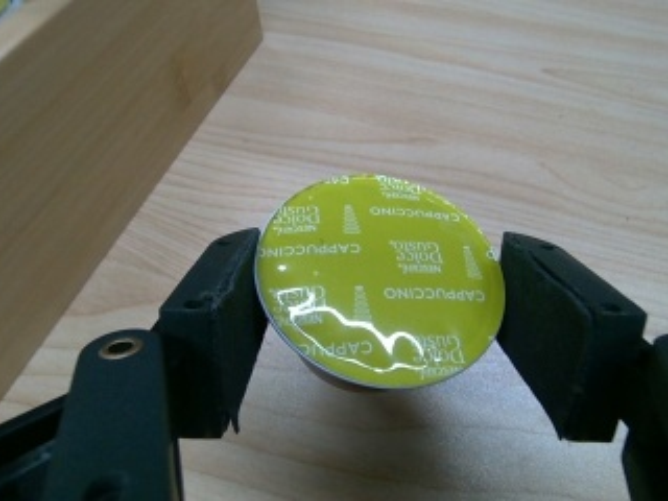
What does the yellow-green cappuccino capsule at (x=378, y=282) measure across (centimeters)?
Just about 4.6 cm.
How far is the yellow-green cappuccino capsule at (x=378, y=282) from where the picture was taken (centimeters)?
It's roughly 8.1 cm from the lens.
